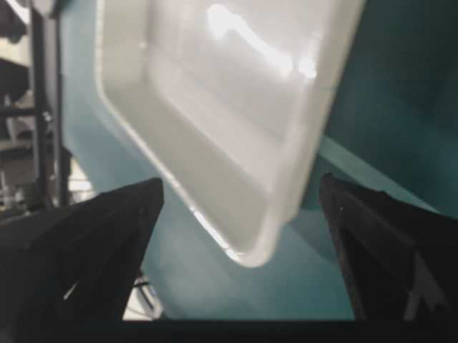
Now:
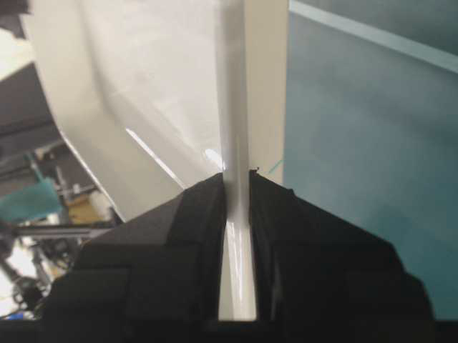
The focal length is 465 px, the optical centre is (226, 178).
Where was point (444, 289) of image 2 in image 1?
out of view
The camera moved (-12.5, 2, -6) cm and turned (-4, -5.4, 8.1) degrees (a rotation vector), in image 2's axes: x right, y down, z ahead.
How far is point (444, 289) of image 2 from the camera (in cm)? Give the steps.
In image 1: out of view, so can't triangulate
Depth by eye ≈ 43.1 cm
